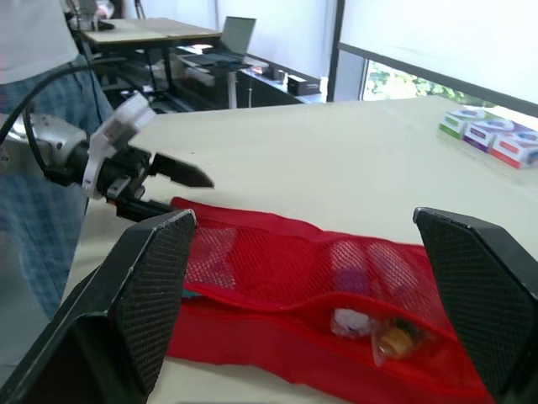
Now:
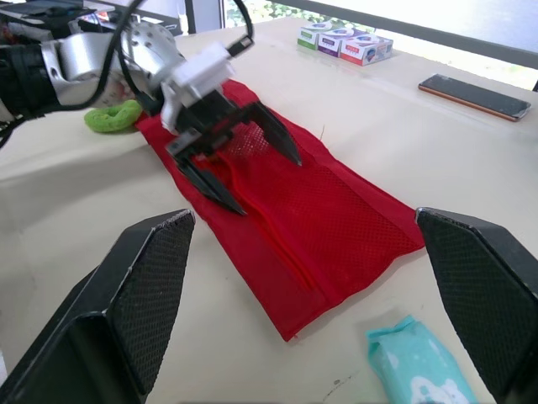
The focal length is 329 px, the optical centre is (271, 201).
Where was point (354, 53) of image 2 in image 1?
[510, 152]
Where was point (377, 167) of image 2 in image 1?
hidden
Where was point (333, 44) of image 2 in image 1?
[483, 137]
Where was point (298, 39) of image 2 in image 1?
[441, 125]
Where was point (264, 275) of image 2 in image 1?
out of view
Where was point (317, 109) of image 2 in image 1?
hidden
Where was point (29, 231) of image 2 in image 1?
hidden
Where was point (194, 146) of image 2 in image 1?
moved
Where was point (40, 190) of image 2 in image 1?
hidden
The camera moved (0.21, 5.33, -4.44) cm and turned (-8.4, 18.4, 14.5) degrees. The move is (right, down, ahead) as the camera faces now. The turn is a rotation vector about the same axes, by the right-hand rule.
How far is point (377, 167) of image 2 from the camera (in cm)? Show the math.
In image 1: hidden, so can't triangulate
Depth ≈ 37.1 cm
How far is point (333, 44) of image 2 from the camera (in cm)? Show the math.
In image 1: (483, 137)
Lens distortion: small
Without the rotation = (483, 137) rotated by (8.4, -18.4, -14.5) degrees = (337, 62)
Shift in y = 62 − 44 = 18 px
Pixels from centre = 62 − 201 = -139 px
Depth = (focal length × move down − pixels from centre × move ahead) / shift = (329 × 5.33 − (-139) × (-4.44)) / 18 = (1753.57 − 617.16) / 18 = 1136.41 / 18 = 63.1 cm
